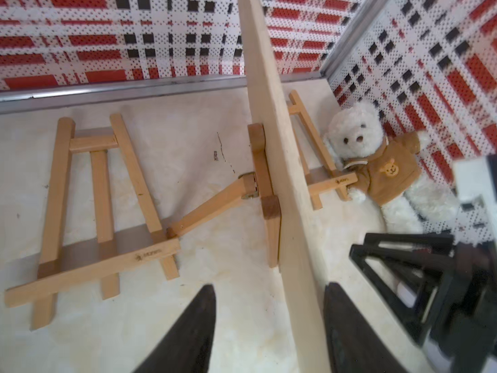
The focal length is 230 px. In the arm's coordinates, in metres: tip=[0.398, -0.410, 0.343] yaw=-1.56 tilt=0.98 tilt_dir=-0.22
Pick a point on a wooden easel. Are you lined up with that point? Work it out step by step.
Wooden easel: pixel (55, 280)
Spot straight below the gripper: (203, 293)
Offset right in the picture: about -0.183 m
Offset up in the picture: about 0.013 m
Picture right, in the arm's axes = (cos(yaw), sin(yaw)) = (cos(-1.56), sin(-1.56)) = (0.011, -1.000)
Picture up, in the arm's axes = (-sin(yaw), cos(yaw)) = (1.000, 0.011)
Move = offset right * picture right + offset up * picture up = -0.183 * (0.011, -1.000) + 0.013 * (1.000, 0.011) = (0.011, 0.183) m
Goal = tip + move = (0.398, -0.410) + (0.011, 0.183) = (0.409, -0.227) m
Distance to move = sqrt(0.011^2 + 0.183^2) = 0.183 m
Lined up (within 0.02 m)? 0.183 >= 0.02, so no
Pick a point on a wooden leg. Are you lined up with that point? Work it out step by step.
Wooden leg: pixel (60, 170)
Spot straight below the gripper: (203, 293)
Offset right in the picture: about -0.230 m
Offset up in the picture: about 0.153 m
Picture right, in the arm's axes = (cos(yaw), sin(yaw)) = (cos(-1.56), sin(-1.56)) = (0.011, -1.000)
Picture up, in the arm's axes = (-sin(yaw), cos(yaw)) = (1.000, 0.011)
Move = offset right * picture right + offset up * picture up = -0.230 * (0.011, -1.000) + 0.153 * (1.000, 0.011) = (0.150, 0.232) m
Goal = tip + move = (0.398, -0.410) + (0.150, 0.232) = (0.548, -0.178) m
Distance to move = sqrt(0.150^2 + 0.232^2) = 0.276 m
Lined up (within 0.02 m)? 0.276 >= 0.02, so no
